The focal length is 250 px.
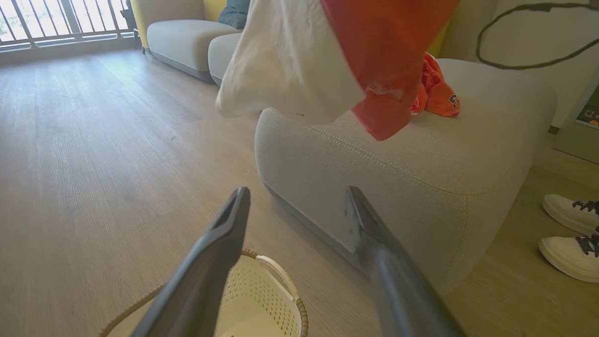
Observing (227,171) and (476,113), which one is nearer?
(476,113)

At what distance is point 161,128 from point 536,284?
151.4 centimetres

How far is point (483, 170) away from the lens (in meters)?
0.39

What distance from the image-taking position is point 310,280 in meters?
0.59

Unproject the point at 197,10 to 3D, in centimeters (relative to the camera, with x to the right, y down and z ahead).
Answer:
(-98.2, -151.8, 230.5)

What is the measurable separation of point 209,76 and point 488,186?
1.76m

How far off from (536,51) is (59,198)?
2254 millimetres

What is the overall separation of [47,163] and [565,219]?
1.91 metres

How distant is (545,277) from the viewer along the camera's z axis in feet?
2.04

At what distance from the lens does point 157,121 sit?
1264 mm

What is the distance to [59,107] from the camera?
1381 mm

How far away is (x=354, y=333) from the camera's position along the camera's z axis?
50.3cm

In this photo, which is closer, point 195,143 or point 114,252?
point 114,252

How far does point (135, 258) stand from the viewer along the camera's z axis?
0.62 meters

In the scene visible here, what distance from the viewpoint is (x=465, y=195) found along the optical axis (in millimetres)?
361

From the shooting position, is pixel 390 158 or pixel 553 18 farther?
pixel 553 18

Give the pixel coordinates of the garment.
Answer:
(385, 43)

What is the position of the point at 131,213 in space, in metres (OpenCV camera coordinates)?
(-0.513, 0.138, 0.746)
